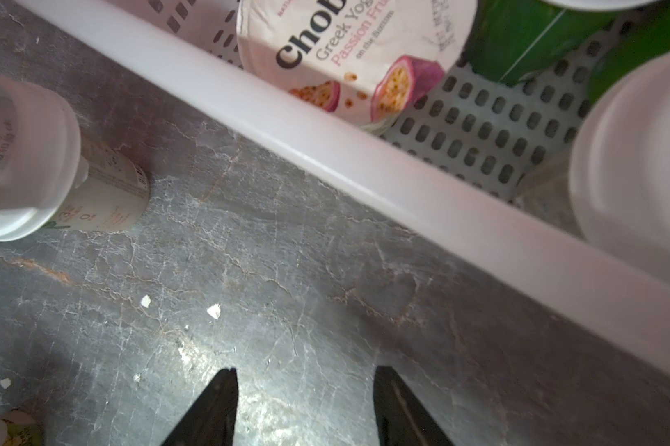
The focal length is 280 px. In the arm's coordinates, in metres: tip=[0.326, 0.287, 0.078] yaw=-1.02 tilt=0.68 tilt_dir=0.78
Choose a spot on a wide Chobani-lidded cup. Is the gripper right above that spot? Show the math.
Wide Chobani-lidded cup: pixel (352, 38)
Spot straight below the gripper: (324, 346)
Gap right in the image ≈ 0.020 m
Gap up in the image ≈ 0.125 m
Image right, in the arm's axes = (cos(yaw), sin(yaw)) = (cos(-1.02), sin(-1.02)) = (0.523, -0.852)
Image up, in the arm's axes = (-sin(yaw), cos(yaw)) = (0.852, 0.523)
Move = gap right × image right + gap up × image up = 0.020 × (0.523, -0.852) + 0.125 × (0.852, 0.523) = (0.117, 0.048) m
New position = tip + move = (0.326, 0.287) + (0.117, 0.048) = (0.443, 0.335) m
Length of the move = √(0.117² + 0.048²) = 0.126 m
Lined up (within 0.02 m)? 0.126 ≥ 0.02, so no
